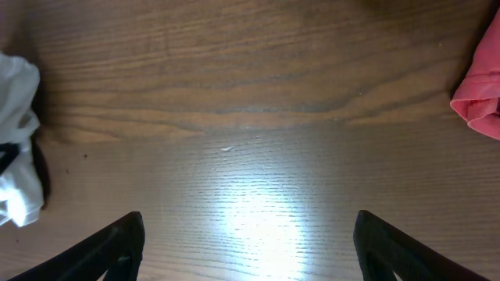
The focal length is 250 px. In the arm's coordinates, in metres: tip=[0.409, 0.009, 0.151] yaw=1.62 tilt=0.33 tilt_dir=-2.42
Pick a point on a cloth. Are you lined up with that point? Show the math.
Cloth: at (474, 101)
Where the gripper would land: (283, 148)
Offset right in the image ≈ 0.145 m
Offset up in the image ≈ 0.047 m
Image right, in the arm's axes = (cos(yaw), sin(yaw)) = (cos(1.62), sin(1.62)) = (-0.049, 0.999)
Image up, in the arm's axes = (-sin(yaw), cos(yaw)) = (-0.999, -0.049)
Move = offset right × image right + offset up × image up = 0.145 × (-0.049, 0.999) + 0.047 × (-0.999, -0.049) = (-0.054, 0.143) m
Target = tip + move = (0.409, 0.009) + (-0.054, 0.143) = (0.355, 0.152) m
Length of the move = √((-0.054)² + 0.143²) = 0.153 m
Lined up (within 0.02 m)? 0.153 ≥ 0.02, so no
